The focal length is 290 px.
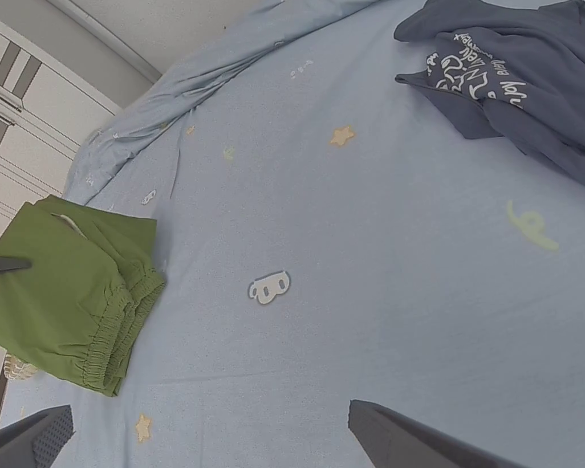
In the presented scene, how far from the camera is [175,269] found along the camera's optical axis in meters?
0.41

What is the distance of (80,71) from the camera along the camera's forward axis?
3.383 ft

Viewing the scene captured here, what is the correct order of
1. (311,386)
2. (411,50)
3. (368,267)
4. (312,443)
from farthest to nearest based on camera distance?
(411,50) → (368,267) → (311,386) → (312,443)

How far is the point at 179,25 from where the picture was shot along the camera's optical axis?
1.39m

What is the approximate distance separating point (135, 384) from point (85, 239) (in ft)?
0.75

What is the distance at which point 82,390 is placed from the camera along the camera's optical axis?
38.0 cm

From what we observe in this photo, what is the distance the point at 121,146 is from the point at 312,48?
658 millimetres

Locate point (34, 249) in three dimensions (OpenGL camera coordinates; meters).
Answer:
(-0.376, -0.015, -0.328)

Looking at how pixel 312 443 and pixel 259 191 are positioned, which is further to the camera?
pixel 259 191

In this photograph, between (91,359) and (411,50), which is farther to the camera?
(411,50)

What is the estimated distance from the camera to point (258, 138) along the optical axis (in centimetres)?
47.7

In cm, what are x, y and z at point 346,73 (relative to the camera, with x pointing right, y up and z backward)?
(9.2, 24.0, -43.7)

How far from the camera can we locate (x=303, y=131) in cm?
42.1

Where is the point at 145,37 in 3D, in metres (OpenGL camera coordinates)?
(-0.751, 1.145, -1.382)

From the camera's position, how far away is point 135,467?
25.3cm

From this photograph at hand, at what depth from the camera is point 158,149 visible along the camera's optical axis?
0.74 meters

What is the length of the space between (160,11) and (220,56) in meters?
1.14

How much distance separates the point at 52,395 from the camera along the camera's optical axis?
0.42 m

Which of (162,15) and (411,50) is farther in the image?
(162,15)

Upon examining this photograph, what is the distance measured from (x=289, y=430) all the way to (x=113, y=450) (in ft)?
0.89

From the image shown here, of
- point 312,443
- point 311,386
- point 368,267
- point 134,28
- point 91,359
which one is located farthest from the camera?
point 134,28

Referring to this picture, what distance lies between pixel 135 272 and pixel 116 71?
1.44 metres

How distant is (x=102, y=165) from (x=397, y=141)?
0.95 m
